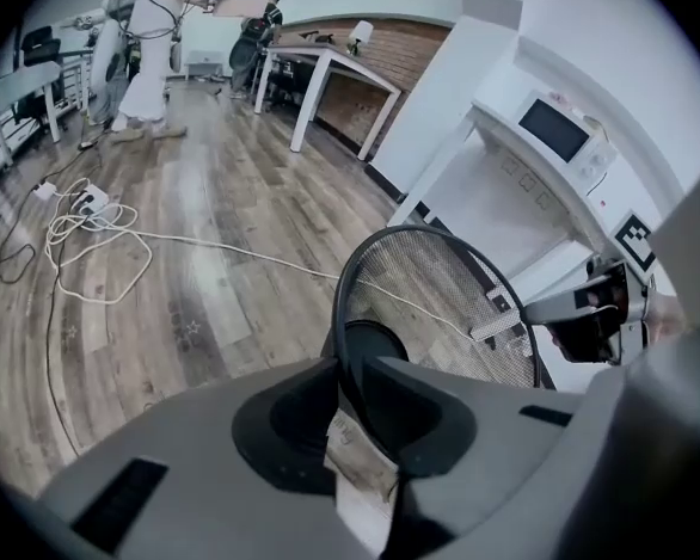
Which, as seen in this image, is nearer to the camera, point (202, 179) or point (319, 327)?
point (319, 327)

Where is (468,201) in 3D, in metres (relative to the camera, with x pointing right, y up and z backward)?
(0.827, 0.540, -1.055)

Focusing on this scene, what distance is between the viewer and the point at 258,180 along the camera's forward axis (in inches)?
30.97

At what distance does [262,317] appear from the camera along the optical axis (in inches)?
18.74

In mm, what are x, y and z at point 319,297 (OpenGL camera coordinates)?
(-101, -60, -591)

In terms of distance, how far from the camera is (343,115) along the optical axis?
154.7 cm

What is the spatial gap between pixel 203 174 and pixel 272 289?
2.401ft

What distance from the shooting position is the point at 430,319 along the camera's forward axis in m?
0.758

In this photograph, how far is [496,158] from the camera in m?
0.810

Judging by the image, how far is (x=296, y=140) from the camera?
3.499 feet

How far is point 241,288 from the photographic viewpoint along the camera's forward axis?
0.491 meters

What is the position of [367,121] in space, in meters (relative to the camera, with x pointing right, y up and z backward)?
(0.172, 1.544, -1.392)

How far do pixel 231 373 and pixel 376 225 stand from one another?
93.7 cm

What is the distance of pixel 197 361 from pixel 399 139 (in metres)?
1.614

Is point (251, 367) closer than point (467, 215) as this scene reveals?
Yes

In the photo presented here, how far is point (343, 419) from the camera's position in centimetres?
41.5

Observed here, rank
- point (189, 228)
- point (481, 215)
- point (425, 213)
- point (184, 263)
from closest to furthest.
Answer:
point (184, 263) < point (189, 228) < point (481, 215) < point (425, 213)

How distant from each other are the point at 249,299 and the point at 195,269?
19.9cm

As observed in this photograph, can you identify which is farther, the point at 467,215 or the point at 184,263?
the point at 467,215

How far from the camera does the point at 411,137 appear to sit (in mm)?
1021

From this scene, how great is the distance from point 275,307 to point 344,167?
4.192 feet

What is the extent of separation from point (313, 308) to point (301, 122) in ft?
4.129

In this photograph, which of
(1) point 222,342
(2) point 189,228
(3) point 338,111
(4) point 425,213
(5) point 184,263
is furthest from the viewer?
(3) point 338,111
